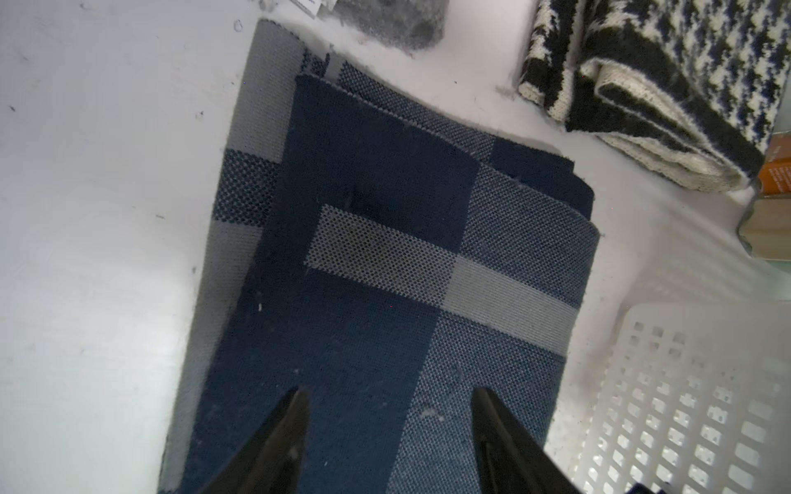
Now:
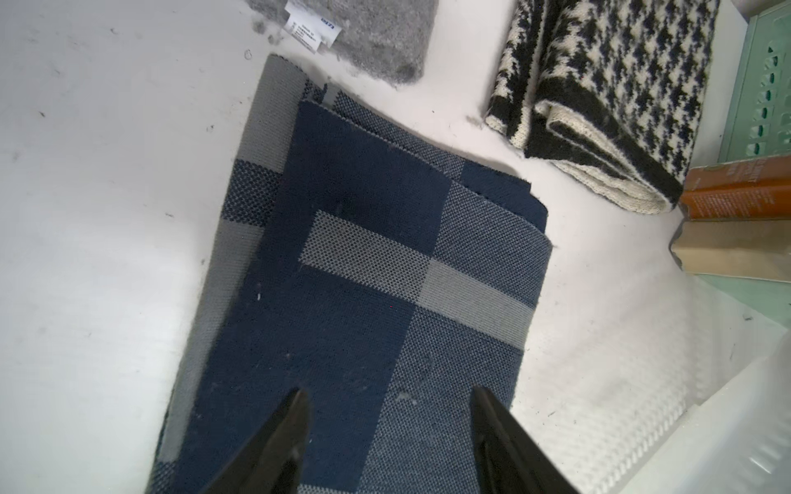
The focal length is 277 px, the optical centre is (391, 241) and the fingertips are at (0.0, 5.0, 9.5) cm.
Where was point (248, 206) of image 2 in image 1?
[243, 204]
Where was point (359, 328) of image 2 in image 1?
[375, 338]
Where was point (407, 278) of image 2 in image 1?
[430, 279]
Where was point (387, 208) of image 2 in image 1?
[405, 199]
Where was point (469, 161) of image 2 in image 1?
[500, 138]
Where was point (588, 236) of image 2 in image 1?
[640, 221]
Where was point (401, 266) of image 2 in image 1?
[422, 265]
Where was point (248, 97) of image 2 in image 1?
[237, 74]
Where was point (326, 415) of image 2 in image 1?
[343, 435]
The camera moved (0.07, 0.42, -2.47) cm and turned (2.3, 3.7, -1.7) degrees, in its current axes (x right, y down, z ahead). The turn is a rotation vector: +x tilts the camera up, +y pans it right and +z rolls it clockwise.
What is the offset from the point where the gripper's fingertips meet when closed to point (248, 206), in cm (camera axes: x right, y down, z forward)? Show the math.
Match in image 1: (243, 204)
Lens distortion: small
With the camera's turn undone = (243, 204) rotated by (-2.3, -3.7, 1.7) degrees = (221, 209)
Parallax in x = 221 - 248 = -27 px
Pixels from centre = 221 - 391 = -170 px
Depth = (focal length * move right - pixels from centre * move ahead) / parallax = (277 * 0.07 - (-170) * (-2.47)) / (-27) = (19.39 - 419.9) / (-27) = -400.51 / (-27) = 14.8 cm
Right of the camera: about -7.6 cm
Down from the camera: about -1.7 cm
From the fingertips = (right, down, depth) - fingertips = (-7.6, -1.7, 14.8) - (0.0, 5.0, 9.5) = (-7.6, -6.7, 5.3) cm
Between the fingers? no
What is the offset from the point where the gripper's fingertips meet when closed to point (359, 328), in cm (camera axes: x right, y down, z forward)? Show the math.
Match in image 1: (375, 338)
Lens distortion: small
With the camera's turn undone = (375, 338) rotated by (-2.3, -3.7, 1.7) degrees = (353, 351)
Parallax in y = 351 - 328 = 23 px
Pixels from centre = 351 - 241 = 110 px
Depth = (focal length * move down - pixels from centre * move ahead) / parallax = (277 * 0.42 - 110 * (-2.47)) / 23 = (116.34 - (-271.7)) / 23 = 388.04 / 23 = 16.9 cm
Right of the camera: about -2.0 cm
Down from the camera: about 5.0 cm
From the fingertips = (right, down, depth) - fingertips = (-2.0, 5.0, 16.9) - (0.0, 5.0, 9.5) = (-2.0, 0.0, 7.4) cm
Between the fingers? no
